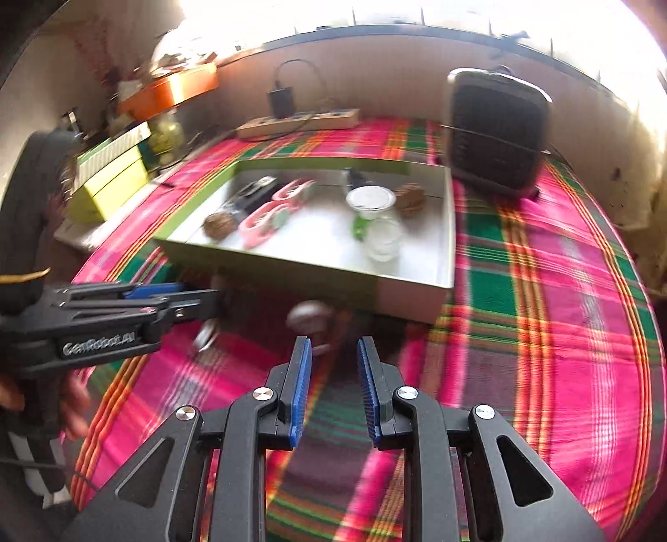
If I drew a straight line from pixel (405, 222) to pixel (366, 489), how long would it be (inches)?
Just about 7.7 inches.
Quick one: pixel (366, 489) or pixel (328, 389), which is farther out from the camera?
That's pixel (328, 389).
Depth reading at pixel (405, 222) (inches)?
The depth is 8.2 inches.
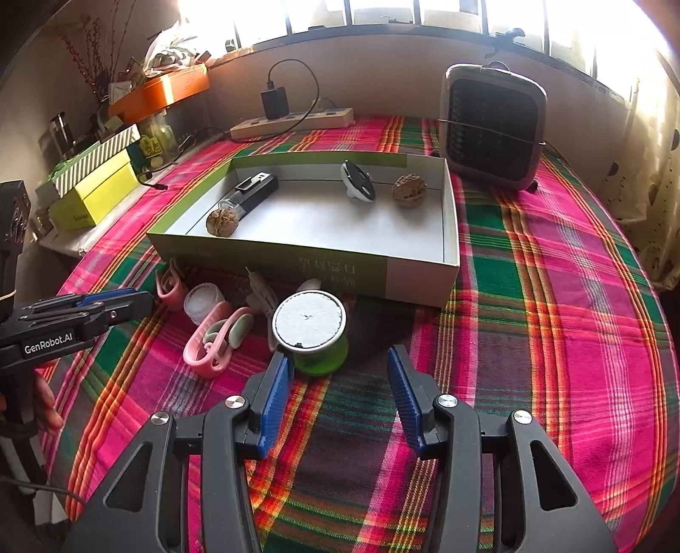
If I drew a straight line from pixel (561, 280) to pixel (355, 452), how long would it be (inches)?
Just about 7.5 inches.
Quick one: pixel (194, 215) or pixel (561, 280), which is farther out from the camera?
That's pixel (194, 215).
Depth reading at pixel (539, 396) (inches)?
The depth is 4.0 inches.
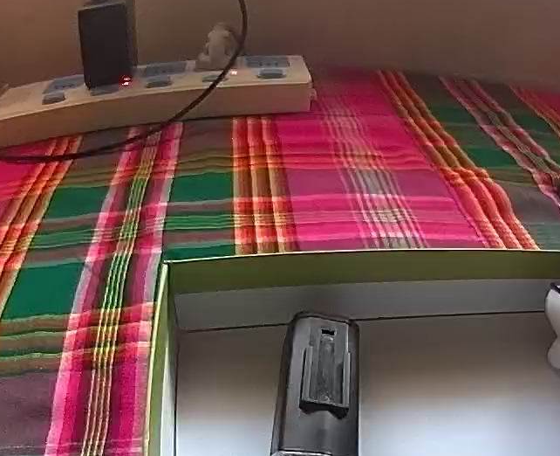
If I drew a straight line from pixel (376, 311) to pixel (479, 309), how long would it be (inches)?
Just about 1.8 inches.
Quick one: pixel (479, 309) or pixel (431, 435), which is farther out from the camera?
That's pixel (479, 309).
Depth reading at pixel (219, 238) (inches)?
The depth is 10.4 inches.
